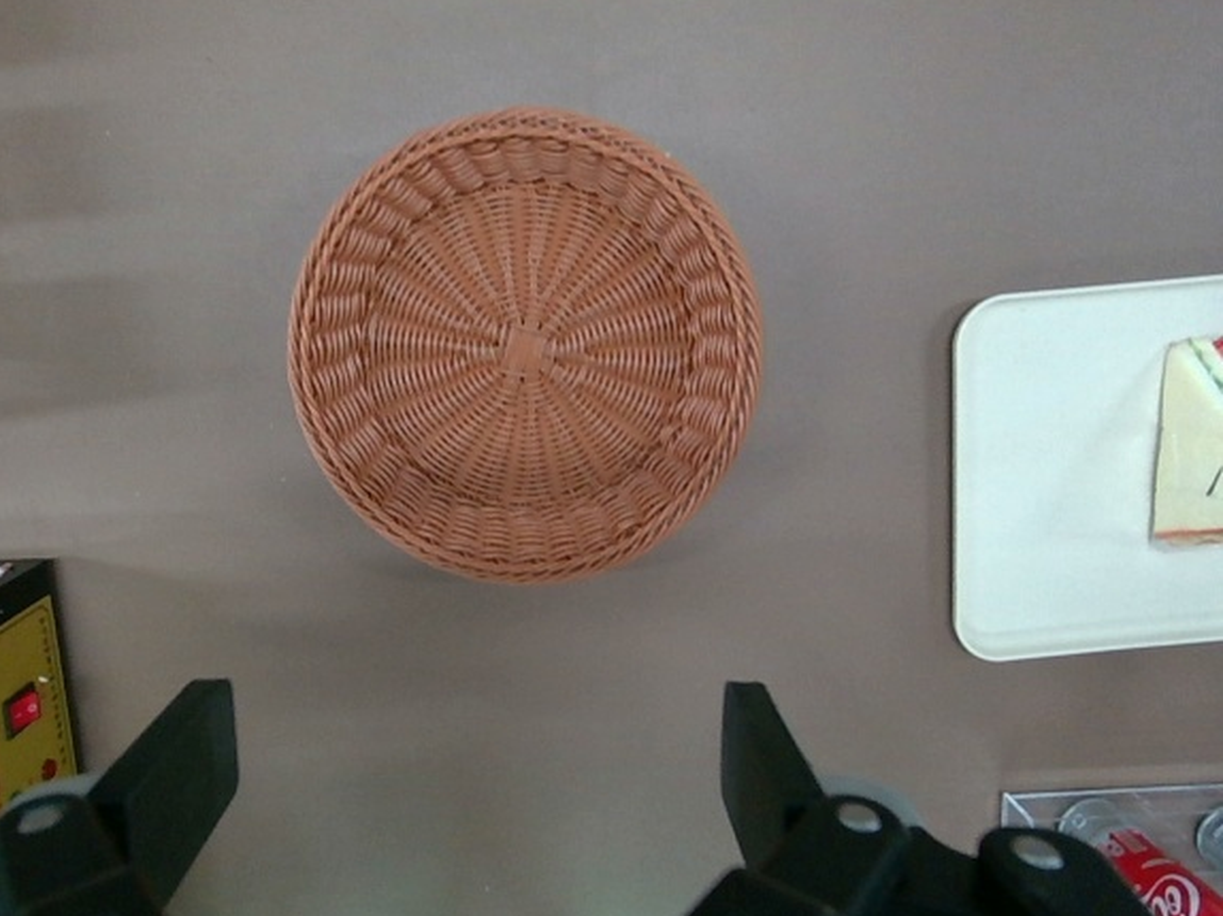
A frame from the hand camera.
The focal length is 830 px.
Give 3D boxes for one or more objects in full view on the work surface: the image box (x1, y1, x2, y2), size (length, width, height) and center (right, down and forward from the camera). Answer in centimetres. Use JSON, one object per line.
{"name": "round wicker basket", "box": [288, 109, 761, 584], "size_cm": [28.5, 28.0, 5.9], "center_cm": [-5.6, -6.8, 53.2]}

